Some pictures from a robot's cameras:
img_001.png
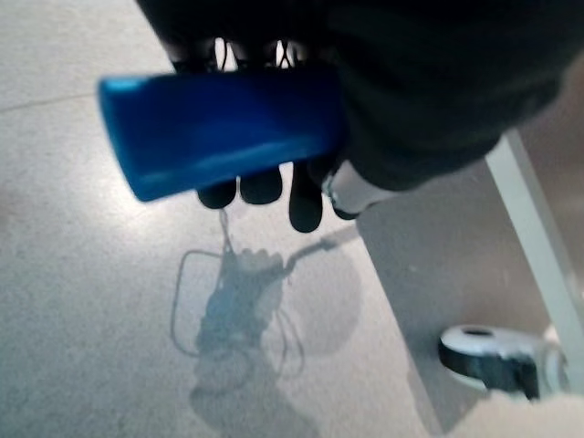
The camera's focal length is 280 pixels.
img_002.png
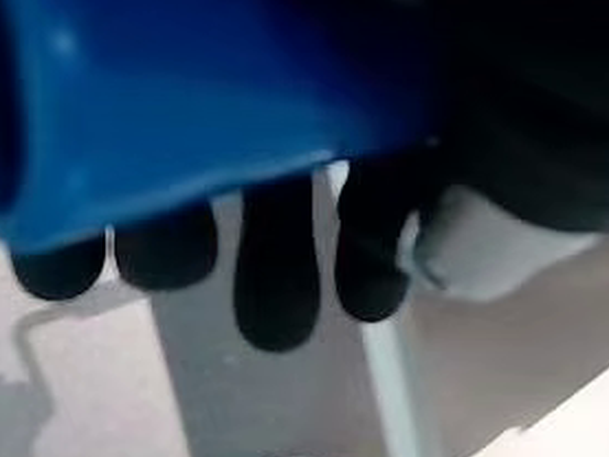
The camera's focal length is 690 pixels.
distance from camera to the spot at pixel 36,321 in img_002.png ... 20.0 in
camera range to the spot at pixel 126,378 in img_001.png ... 12.3 in
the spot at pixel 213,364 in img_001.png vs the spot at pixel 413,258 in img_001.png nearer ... the spot at pixel 213,364 in img_001.png
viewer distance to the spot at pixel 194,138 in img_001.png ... 3.7 in
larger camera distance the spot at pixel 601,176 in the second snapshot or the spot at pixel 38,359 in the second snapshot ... the spot at pixel 38,359 in the second snapshot
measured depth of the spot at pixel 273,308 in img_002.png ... 5.1 in
